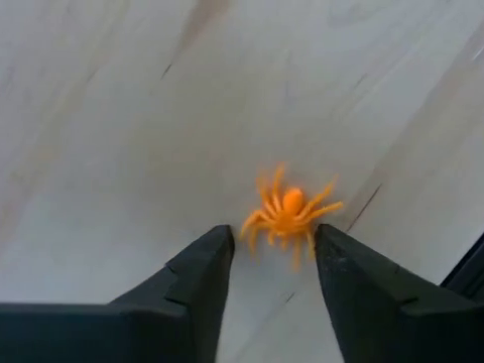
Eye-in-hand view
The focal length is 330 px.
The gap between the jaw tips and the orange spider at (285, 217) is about 15 mm.
